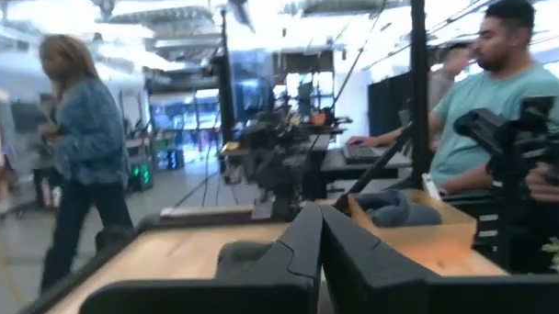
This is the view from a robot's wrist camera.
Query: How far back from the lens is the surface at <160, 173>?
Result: 500 centimetres.
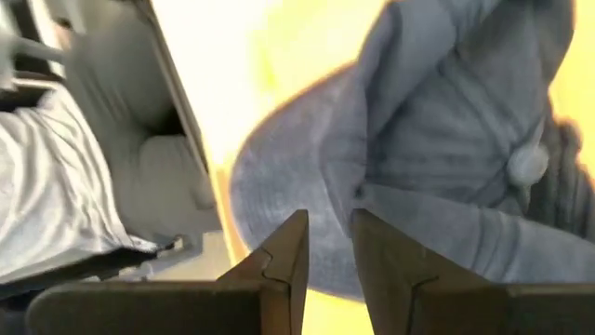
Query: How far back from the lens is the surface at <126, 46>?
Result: 58 centimetres.
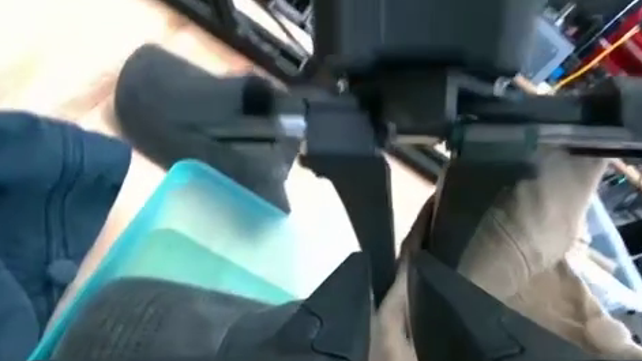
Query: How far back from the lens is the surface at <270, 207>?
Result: 34 centimetres.
